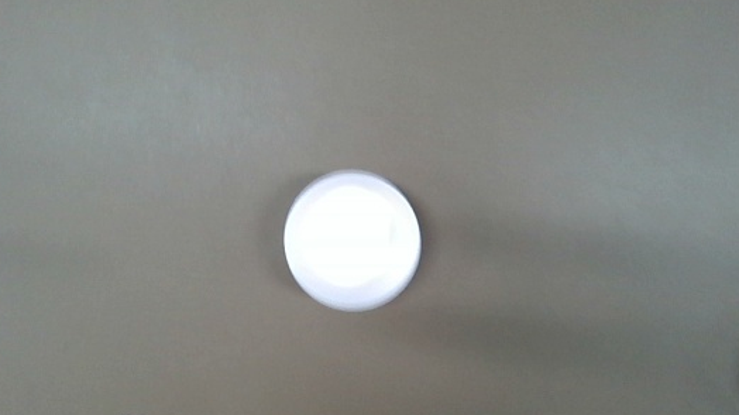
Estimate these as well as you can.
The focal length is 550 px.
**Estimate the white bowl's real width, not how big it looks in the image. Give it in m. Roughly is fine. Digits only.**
0.12

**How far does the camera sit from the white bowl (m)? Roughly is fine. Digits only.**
0.51

